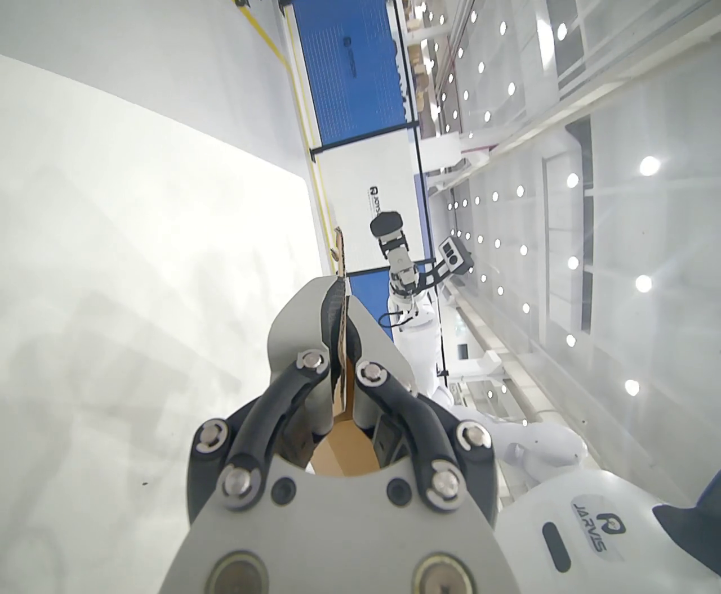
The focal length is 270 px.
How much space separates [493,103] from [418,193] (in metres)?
3.876

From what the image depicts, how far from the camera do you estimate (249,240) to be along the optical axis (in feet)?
1.369

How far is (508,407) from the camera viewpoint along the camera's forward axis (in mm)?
5315

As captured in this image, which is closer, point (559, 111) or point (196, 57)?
point (196, 57)

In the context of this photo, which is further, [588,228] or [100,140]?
[588,228]

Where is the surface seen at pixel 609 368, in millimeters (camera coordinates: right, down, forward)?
(3846, 962, 3679)

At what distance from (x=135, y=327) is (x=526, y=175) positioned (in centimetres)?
634.8

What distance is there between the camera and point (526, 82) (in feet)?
13.413

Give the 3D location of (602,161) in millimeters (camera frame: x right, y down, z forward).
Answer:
(3609, -1970, 3490)

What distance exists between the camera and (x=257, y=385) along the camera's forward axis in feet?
1.298

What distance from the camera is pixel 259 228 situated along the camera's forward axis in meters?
0.453

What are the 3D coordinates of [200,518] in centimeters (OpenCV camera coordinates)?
(-2.9, 4.4, 5.2)

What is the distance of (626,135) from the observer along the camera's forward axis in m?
3.091

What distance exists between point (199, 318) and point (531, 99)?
5960 mm

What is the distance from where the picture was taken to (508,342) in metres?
5.930

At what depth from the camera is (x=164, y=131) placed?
0.882 ft

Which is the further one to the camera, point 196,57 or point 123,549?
point 196,57

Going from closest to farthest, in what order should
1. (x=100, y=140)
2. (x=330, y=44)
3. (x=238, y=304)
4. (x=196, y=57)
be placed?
(x=100, y=140) → (x=238, y=304) → (x=196, y=57) → (x=330, y=44)

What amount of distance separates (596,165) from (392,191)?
3185 millimetres

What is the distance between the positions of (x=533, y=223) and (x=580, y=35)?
2.793 metres

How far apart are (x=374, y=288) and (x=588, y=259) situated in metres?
3.415

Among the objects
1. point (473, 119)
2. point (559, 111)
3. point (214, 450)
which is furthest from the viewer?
point (473, 119)

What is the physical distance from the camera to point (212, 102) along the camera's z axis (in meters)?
1.346
